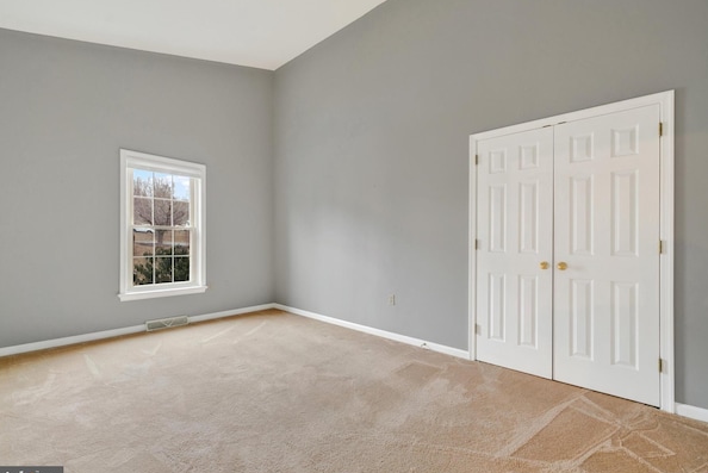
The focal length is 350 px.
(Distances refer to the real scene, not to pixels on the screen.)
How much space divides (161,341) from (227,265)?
1462 millimetres

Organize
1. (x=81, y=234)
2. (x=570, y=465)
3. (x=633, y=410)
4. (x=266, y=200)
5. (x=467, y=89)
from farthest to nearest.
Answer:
(x=266, y=200), (x=81, y=234), (x=467, y=89), (x=633, y=410), (x=570, y=465)

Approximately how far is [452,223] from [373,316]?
1.56m

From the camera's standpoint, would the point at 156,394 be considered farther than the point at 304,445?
Yes

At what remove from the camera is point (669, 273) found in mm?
2370

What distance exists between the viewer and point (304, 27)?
4502mm

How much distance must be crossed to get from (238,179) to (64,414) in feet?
12.1

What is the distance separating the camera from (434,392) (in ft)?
9.00

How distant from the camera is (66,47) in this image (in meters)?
4.01

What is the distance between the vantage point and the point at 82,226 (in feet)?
13.6

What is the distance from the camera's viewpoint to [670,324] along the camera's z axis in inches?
92.9

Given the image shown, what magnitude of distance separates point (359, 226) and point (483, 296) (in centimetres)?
179

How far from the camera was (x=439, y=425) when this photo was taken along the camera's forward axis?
7.41ft

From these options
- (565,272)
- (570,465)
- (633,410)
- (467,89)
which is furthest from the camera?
(467,89)

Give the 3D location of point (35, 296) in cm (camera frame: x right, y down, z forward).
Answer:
(-341, 64, 386)

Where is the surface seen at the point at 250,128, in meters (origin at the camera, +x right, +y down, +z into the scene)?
(-1.61, -1.70, 5.59)

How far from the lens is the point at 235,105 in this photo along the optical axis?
5395 millimetres

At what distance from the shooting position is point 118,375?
3.16 metres

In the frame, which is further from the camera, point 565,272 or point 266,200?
point 266,200

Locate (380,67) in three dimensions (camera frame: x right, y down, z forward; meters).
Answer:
(0.32, -2.03, 4.23)

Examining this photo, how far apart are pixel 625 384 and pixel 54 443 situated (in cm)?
378

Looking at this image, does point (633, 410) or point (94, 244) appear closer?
point (633, 410)

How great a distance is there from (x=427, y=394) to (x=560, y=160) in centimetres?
218
